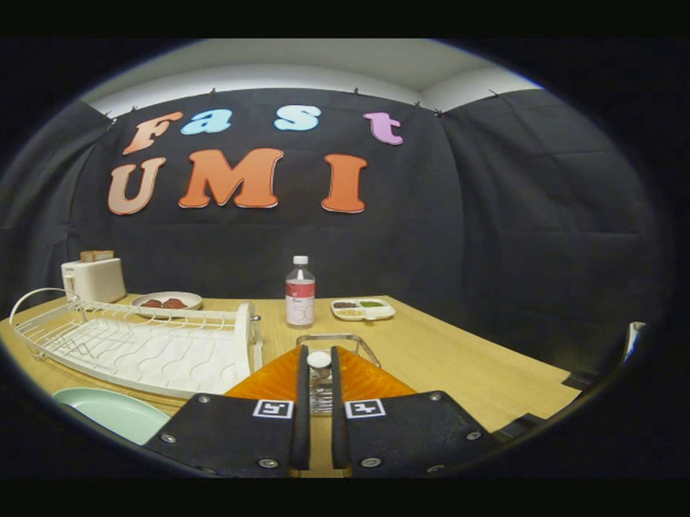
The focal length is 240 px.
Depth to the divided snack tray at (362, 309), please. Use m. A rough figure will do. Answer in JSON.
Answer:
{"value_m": 0.60}
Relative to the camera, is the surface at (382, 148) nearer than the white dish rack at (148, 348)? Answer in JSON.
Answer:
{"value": false}
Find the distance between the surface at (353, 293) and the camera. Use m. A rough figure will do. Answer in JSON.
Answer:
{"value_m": 0.81}
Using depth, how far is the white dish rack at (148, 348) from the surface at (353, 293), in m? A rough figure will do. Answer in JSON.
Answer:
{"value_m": 0.65}
